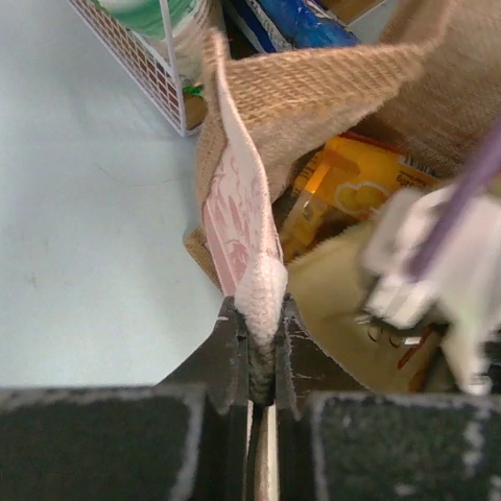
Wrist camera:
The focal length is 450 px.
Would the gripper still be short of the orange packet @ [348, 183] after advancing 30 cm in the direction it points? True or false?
false
